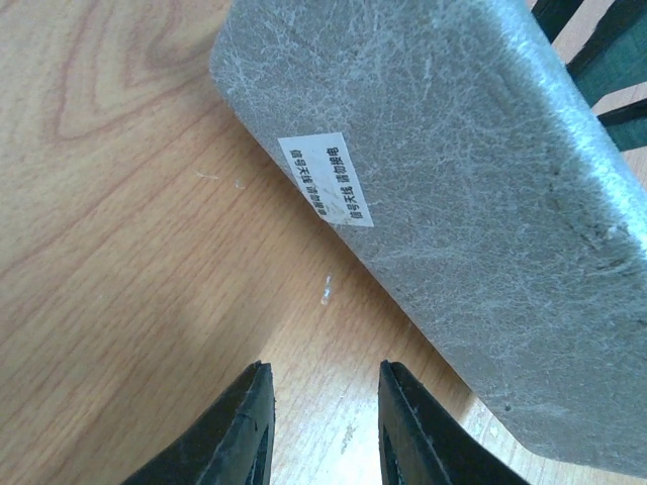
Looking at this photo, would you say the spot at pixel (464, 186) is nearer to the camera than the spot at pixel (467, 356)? yes
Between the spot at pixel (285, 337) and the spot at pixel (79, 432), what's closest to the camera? the spot at pixel (79, 432)
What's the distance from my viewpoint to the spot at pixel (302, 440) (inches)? 4.6 inches
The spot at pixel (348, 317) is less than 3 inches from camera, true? no
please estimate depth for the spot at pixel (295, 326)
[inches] 4.9 inches
